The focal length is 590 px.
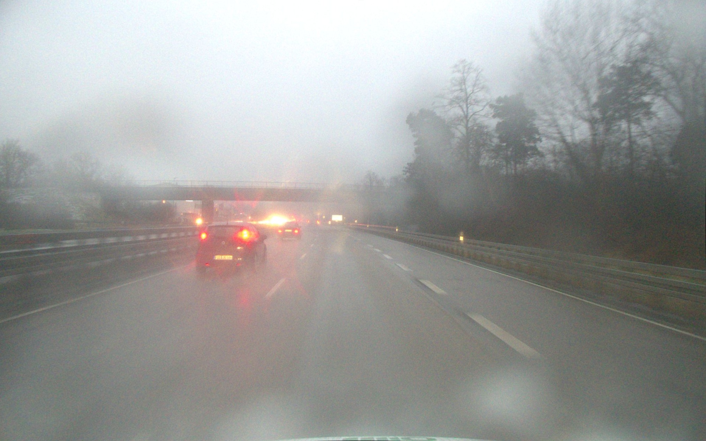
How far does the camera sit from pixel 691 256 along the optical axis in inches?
820

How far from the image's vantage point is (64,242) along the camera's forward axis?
1377cm

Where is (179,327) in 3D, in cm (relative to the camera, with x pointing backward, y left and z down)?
(-854, 258, 151)

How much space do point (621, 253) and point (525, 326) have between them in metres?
18.9

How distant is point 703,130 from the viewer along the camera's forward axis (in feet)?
107

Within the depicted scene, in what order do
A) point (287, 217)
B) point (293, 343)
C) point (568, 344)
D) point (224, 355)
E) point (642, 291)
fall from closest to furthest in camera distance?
point (224, 355) → point (293, 343) → point (568, 344) → point (642, 291) → point (287, 217)

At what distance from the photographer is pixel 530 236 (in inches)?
1494

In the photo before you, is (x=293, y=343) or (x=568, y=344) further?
(x=568, y=344)

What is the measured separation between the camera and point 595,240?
2977cm

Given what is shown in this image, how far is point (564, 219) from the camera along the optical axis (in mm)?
34892

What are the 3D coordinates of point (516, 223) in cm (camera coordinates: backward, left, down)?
(-4131, -1094, 45)

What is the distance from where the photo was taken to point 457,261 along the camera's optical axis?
30238 millimetres

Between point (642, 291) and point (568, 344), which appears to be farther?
point (642, 291)

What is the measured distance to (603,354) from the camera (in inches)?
283

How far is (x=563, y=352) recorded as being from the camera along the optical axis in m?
7.20

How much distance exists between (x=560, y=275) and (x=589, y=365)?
11389mm

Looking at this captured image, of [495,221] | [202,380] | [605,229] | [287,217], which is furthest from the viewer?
[495,221]

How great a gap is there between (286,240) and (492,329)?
1404 inches

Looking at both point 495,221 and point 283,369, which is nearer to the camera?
point 283,369

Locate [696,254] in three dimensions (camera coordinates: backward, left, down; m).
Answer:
(-20.70, -11.79, 1.25)

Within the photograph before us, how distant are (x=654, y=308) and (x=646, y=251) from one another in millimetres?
13041

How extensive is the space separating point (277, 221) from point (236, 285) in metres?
28.8

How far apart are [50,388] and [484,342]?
4993 mm
